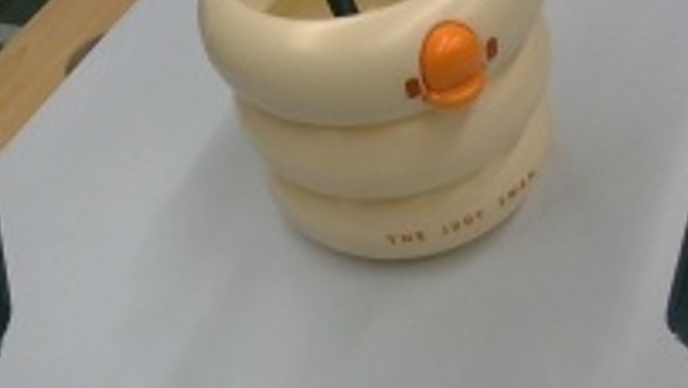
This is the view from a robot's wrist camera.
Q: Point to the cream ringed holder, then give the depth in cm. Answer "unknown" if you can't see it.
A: [383, 69], 19 cm
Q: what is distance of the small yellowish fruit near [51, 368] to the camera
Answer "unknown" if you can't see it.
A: unknown
